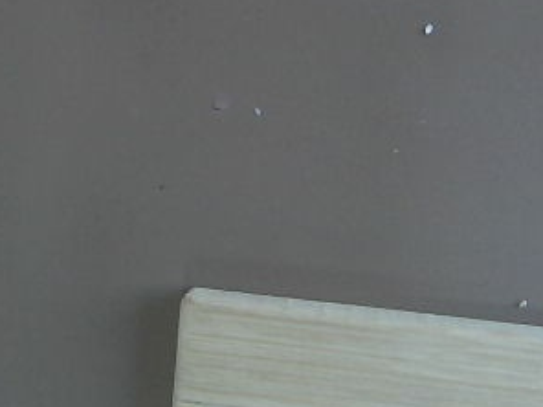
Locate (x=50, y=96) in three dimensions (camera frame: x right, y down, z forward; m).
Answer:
(-0.089, -0.043, 0.340)

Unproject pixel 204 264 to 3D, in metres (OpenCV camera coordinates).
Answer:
(-0.027, 0.024, 0.340)

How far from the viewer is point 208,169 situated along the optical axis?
33.5cm

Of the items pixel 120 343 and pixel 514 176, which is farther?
pixel 120 343

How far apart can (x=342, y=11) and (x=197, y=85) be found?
0.207 feet

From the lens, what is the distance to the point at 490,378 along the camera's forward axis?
31.4 cm

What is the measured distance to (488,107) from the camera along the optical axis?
1.043 ft

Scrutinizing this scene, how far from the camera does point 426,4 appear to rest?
12.45 inches

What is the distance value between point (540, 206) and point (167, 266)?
146 millimetres

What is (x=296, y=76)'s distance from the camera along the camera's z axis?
0.326m

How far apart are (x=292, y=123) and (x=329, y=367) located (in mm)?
93

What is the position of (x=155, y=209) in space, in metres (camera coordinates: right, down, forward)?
(-0.047, 0.002, 0.340)

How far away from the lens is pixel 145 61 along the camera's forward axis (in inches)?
13.11

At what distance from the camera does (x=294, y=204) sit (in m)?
0.332

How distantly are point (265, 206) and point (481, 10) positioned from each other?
11.1 cm

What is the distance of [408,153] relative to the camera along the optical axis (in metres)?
0.324

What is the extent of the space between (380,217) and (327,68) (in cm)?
6.1

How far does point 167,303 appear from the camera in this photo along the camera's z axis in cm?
34.4

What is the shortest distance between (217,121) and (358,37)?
64 millimetres

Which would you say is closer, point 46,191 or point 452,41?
point 452,41
